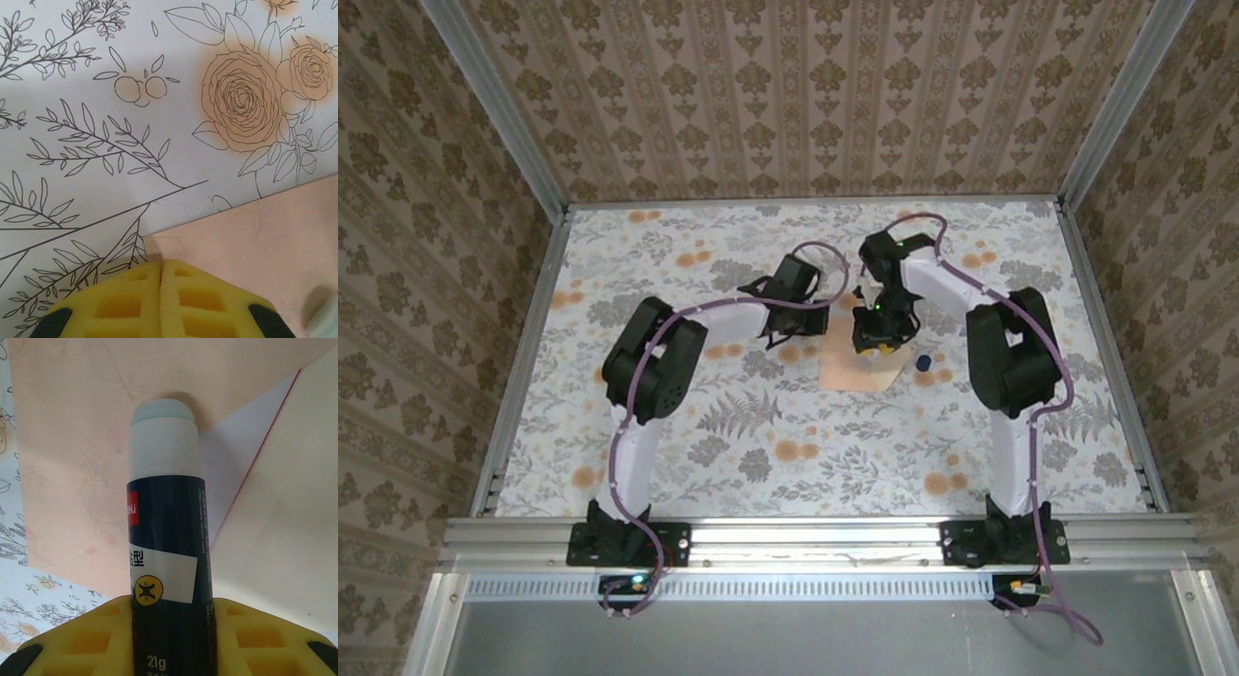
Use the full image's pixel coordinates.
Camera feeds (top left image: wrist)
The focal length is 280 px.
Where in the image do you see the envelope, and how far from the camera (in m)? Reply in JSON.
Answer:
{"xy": [268, 236], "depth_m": 0.113}

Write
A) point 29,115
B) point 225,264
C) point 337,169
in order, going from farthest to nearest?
1. point 337,169
2. point 225,264
3. point 29,115

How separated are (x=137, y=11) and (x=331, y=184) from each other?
0.356ft

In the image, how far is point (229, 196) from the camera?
0.358ft

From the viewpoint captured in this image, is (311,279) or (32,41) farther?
(311,279)

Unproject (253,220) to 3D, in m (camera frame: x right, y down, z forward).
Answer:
(0.032, 0.020, 0.111)

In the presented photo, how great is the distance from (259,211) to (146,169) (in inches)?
1.92

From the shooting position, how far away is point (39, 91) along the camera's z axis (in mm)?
85

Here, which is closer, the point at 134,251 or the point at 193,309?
the point at 193,309

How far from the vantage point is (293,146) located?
0.12m

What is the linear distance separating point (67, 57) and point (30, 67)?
12mm

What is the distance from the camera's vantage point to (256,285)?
109mm

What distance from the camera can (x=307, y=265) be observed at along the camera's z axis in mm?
119

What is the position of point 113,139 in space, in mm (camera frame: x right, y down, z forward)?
(-18, -10, 93)

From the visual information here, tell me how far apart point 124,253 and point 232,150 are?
56mm

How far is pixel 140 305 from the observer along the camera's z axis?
0.218 feet

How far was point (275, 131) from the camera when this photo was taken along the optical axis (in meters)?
0.12

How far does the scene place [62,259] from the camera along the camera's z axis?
0.276ft
